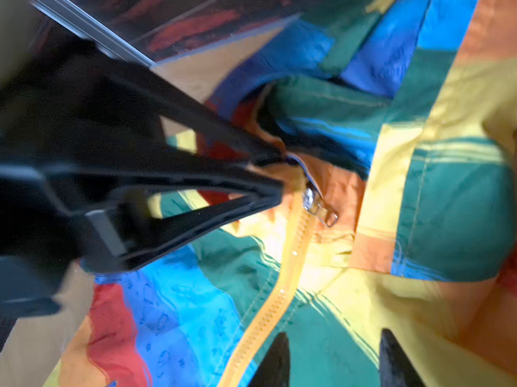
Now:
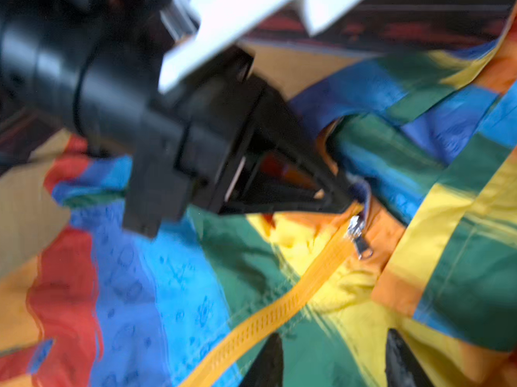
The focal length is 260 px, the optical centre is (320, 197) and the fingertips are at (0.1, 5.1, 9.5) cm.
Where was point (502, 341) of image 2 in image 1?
[483, 268]
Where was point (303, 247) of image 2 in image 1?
[271, 235]
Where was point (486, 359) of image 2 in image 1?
[471, 292]
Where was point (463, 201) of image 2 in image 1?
[413, 132]
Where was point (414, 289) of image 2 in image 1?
[386, 244]
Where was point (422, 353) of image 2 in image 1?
[405, 307]
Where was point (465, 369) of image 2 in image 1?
[451, 310]
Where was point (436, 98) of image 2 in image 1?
[363, 31]
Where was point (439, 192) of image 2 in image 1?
[389, 131]
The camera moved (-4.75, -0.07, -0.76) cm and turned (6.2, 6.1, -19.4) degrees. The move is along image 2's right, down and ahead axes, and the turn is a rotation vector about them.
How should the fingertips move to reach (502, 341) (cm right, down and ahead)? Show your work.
In image 1: (483, 268)
Lens distortion: small
Corrected for the turn = (483, 268) rotated by (-6.2, -6.1, 19.4) degrees = (417, 340)
Parallax in x = 417 - 502 = -85 px
Pixels from centre = 417 - 320 = 97 px
Depth = (focal length × move right - pixels from centre × move ahead) / parallax = (260 × (-4.75) - 97 × (-0.76)) / (-85) = (-1235 - (-73.72)) / (-85) = -1161.28 / (-85) = 13.7 cm
Right of the camera ≈ 9.6 cm
Down from the camera ≈ 7.1 cm
Offset = (right, down, depth) - fingertips = (9.6, 7.1, 13.7) - (0.1, 5.1, 9.5) = (9.5, 2.0, 4.2) cm
Is that point where the fingertips would close? no
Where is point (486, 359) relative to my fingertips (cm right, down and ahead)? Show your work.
In image 1: (471, 292)
Lens distortion: small
Corrected for the turn = (471, 292) rotated by (-6.2, -6.1, 19.4) degrees = (399, 361)
Parallax in x = 399 - 486 = -87 px
Pixels from centre = 399 - 320 = 79 px
Depth = (focal length × move right - pixels from centre × move ahead) / parallax = (260 × (-4.75) - 79 × (-0.76)) / (-87) = (-1235 - (-60.04)) / (-87) = -1174.96 / (-87) = 13.5 cm
Right of the camera ≈ 8.6 cm
Down from the camera ≈ 7.8 cm
Offset = (right, down, depth) - fingertips = (8.6, 7.8, 13.5) - (0.1, 5.1, 9.5) = (8.5, 2.7, 4.0) cm
Is that point where the fingertips would close? no
